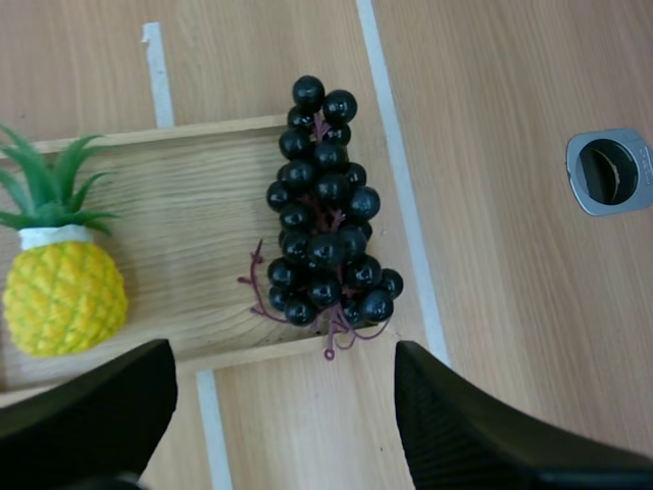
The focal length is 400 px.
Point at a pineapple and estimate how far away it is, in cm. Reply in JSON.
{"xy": [64, 300], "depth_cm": 20.2}
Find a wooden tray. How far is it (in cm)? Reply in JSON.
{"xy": [187, 188], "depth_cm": 27.0}
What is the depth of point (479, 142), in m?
0.307
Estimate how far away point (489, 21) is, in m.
0.319
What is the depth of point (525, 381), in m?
0.291
